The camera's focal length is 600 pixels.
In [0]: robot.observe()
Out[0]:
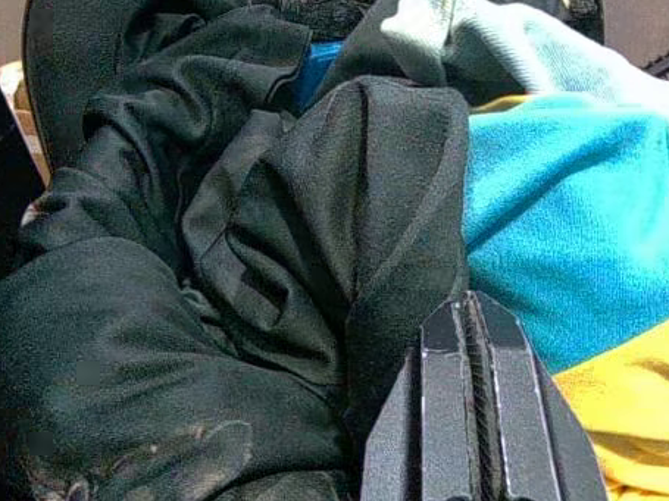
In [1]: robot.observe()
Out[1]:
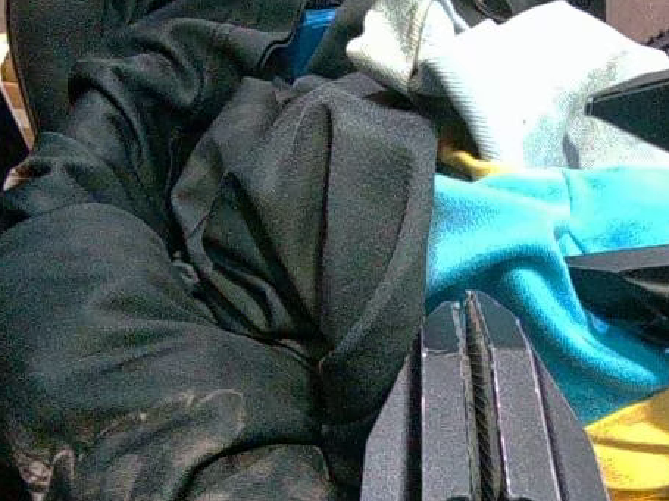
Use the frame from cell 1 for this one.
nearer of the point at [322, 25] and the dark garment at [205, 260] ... The dark garment at [205, 260].
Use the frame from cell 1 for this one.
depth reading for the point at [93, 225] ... 18.2 centimeters.
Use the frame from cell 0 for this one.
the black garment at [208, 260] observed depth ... 21.2 centimeters.
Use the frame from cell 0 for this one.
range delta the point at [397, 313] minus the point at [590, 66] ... -3.4 centimeters.
